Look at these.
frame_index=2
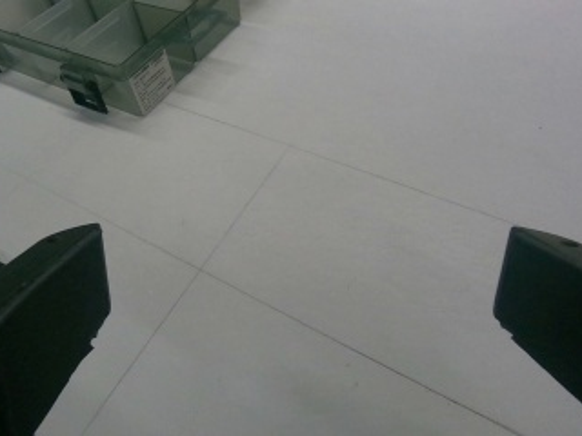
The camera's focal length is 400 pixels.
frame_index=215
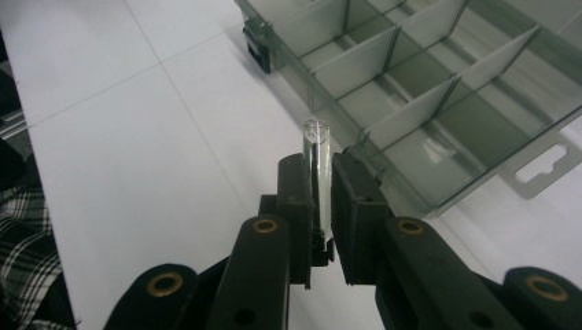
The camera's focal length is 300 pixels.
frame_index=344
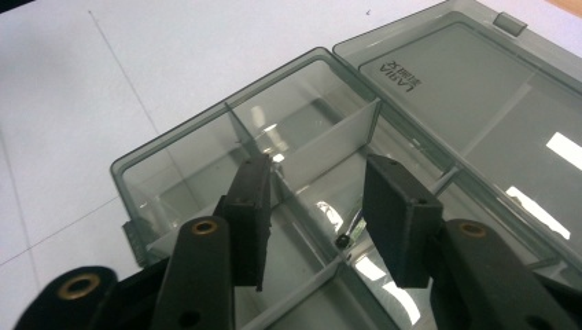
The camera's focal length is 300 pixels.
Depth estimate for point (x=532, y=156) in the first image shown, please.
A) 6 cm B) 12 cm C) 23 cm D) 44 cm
C)

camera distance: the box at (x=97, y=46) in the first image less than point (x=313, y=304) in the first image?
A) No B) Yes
A)

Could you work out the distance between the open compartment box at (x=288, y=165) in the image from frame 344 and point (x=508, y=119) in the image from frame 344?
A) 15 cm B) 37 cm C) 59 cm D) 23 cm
A)

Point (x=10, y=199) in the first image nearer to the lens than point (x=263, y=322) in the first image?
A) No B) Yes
A)

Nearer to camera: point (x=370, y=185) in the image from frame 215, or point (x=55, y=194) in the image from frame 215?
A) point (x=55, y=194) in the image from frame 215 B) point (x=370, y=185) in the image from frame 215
B)

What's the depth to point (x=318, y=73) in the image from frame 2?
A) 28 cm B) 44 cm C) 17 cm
A)

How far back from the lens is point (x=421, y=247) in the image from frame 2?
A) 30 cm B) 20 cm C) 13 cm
B)

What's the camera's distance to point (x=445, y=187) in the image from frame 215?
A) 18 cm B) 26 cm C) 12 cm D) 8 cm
A)

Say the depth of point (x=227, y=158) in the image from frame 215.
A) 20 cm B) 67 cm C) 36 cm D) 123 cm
A)

